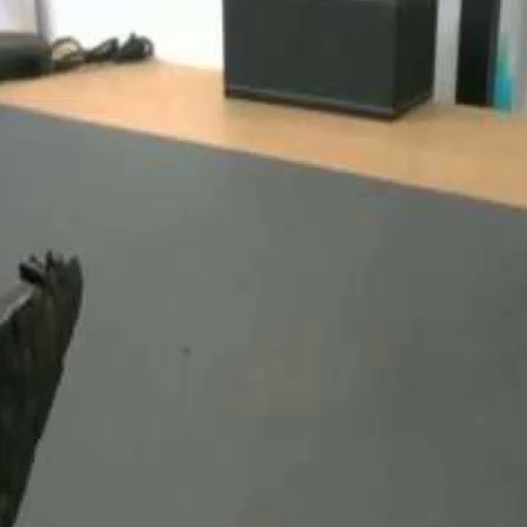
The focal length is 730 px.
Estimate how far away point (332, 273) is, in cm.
43.5
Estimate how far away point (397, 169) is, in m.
0.600
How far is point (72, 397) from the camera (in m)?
0.331
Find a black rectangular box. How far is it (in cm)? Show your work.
Pixel: (314, 39)
Endpoints: (224, 38), (433, 50)
Size in pixels = √((433 - 224)² + (50 - 38)²) = 209 px
True size ≈ 22.4 cm
Distance from the camera = focal length × true size / size in pixels = 730 × 22.4 / 209 = 78.2 cm
